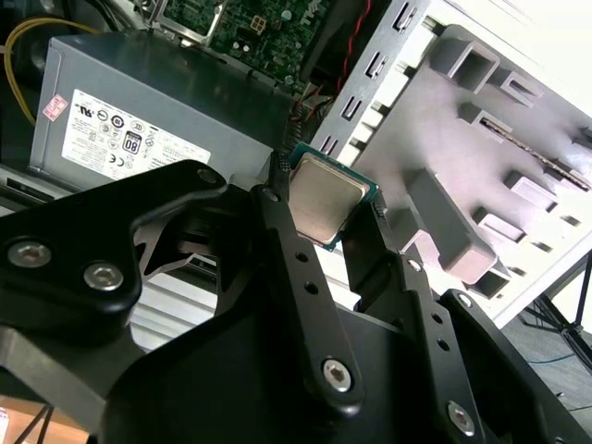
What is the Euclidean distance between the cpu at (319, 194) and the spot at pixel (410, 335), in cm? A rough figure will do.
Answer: 7 cm.
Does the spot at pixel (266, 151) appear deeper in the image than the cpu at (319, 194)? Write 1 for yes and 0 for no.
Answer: 1
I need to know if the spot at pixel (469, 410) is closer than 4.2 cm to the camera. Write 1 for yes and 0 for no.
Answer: 0
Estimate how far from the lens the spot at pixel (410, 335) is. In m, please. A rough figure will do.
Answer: 0.09 m.
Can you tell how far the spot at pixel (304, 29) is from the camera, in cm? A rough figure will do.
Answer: 30 cm.
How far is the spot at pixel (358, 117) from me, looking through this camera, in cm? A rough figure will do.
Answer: 18 cm.
